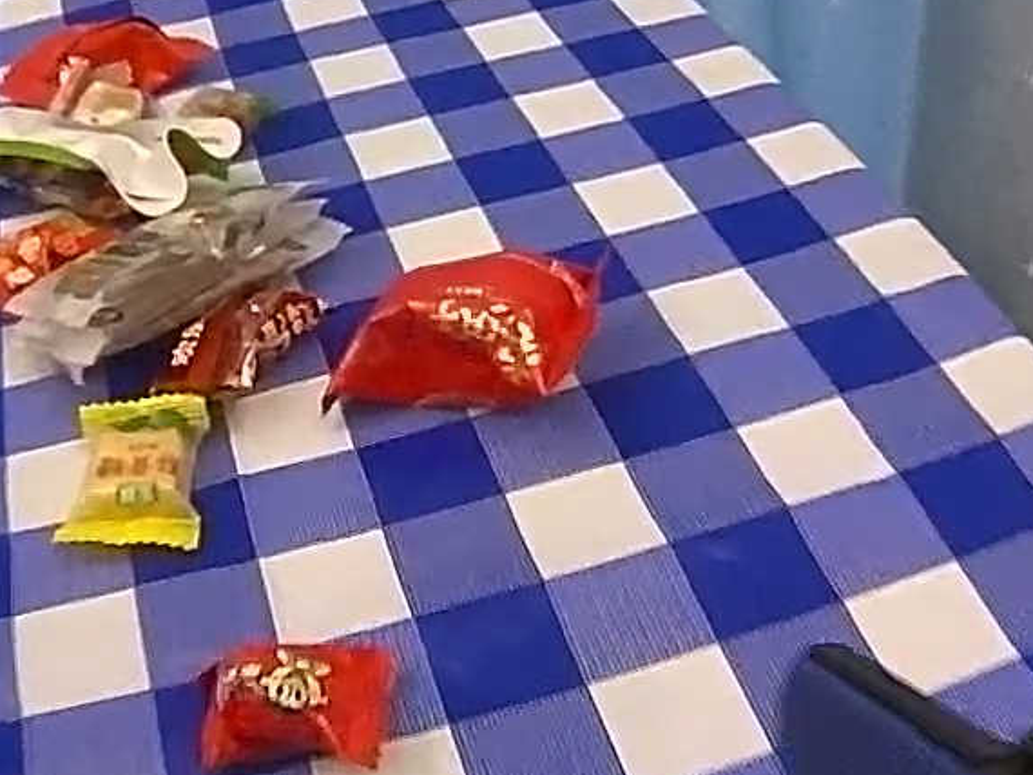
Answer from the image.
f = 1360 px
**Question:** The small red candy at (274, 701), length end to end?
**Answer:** Around 3.4 cm.

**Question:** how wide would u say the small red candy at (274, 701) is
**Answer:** Around 2.1 cm.

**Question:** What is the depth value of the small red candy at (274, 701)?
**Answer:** Around 24.1 cm.

